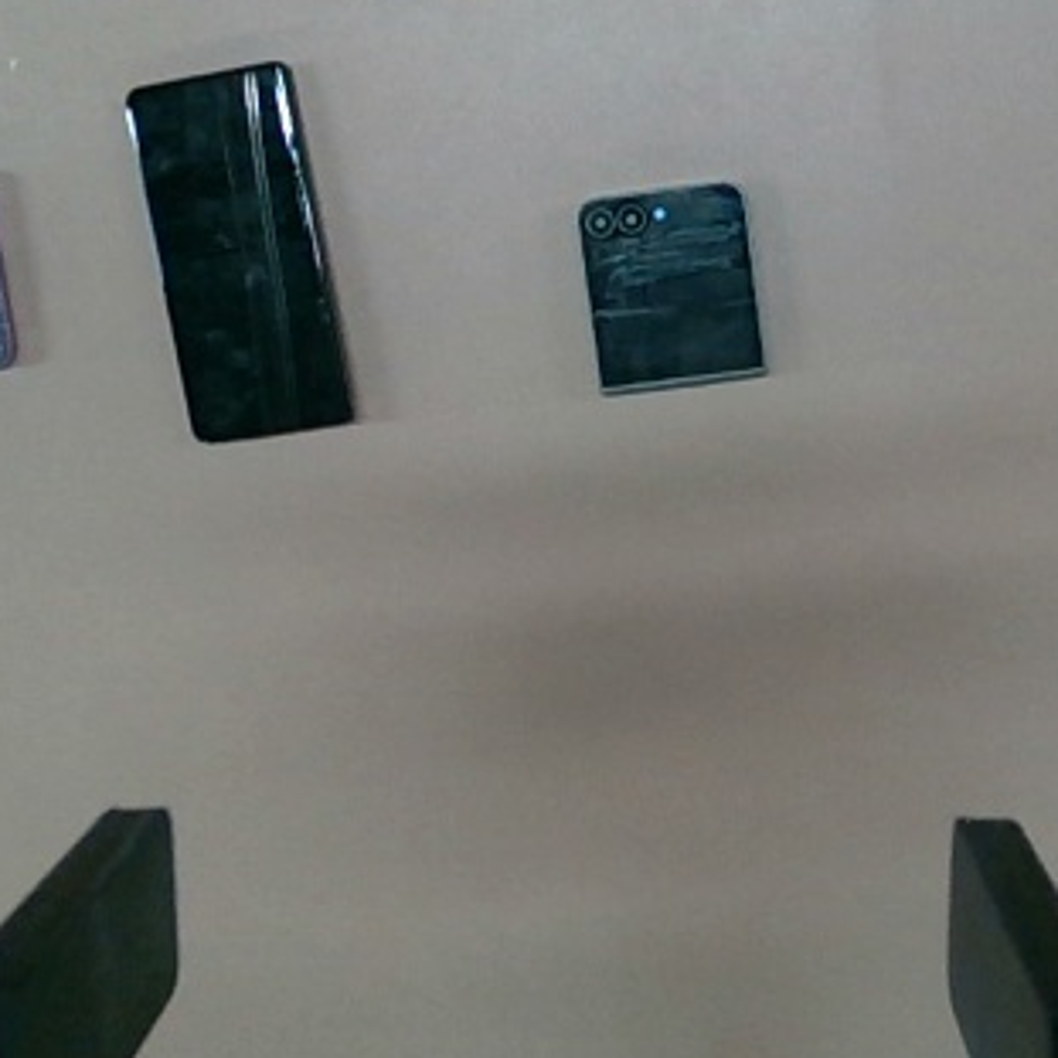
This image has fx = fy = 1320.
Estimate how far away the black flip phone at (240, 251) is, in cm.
56.8
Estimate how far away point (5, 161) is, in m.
0.576
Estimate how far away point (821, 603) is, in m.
0.586
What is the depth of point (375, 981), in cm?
62.3
